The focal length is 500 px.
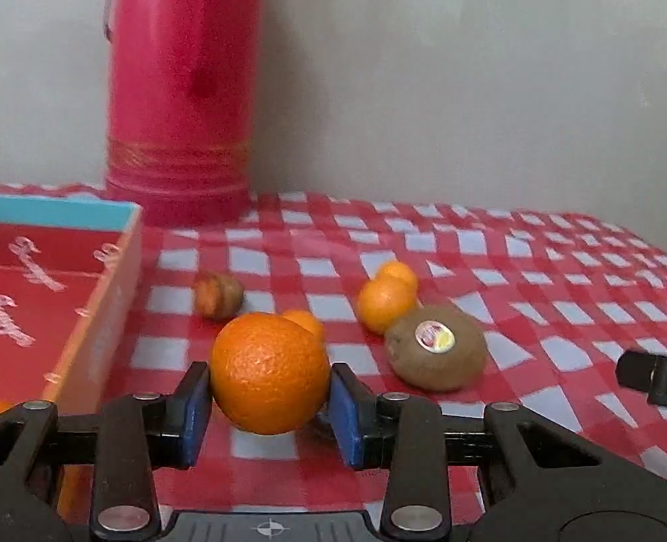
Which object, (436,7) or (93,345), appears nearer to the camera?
(93,345)

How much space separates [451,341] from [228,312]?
0.136 meters

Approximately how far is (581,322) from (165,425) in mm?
373

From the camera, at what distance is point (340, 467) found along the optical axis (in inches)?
8.38

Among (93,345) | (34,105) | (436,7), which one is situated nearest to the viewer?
(93,345)

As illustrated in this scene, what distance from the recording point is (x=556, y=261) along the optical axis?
1.625 feet

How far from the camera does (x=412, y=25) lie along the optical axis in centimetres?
53.9

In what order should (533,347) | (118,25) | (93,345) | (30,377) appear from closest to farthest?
(93,345) → (30,377) → (533,347) → (118,25)

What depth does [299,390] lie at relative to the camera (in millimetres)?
132

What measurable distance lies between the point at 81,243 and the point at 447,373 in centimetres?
25.5

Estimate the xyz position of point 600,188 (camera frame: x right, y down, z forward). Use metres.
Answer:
(0.417, -0.122, 0.686)

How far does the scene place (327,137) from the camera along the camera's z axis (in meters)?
0.576

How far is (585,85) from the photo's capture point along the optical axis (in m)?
0.613

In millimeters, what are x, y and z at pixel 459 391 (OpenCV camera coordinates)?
(74, 70, 278)

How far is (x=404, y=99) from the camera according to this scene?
0.575m

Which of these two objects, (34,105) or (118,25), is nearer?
(118,25)

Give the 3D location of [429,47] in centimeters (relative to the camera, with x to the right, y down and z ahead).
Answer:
(12.3, -26.8, 55.4)

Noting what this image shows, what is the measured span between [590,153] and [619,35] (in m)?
0.189

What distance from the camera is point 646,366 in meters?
0.188

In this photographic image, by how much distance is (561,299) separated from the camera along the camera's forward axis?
0.413m

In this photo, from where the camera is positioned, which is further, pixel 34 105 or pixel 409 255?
pixel 34 105

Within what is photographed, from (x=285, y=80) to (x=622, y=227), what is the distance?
544 mm

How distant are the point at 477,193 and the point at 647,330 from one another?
0.320 metres
